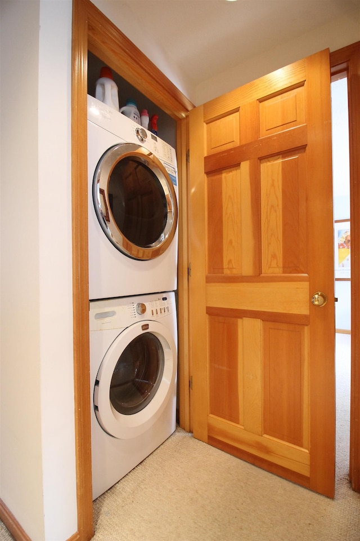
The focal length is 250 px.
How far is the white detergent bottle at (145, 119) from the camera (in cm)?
141.7
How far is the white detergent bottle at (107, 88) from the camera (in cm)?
119.1
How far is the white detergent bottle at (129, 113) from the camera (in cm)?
133.9
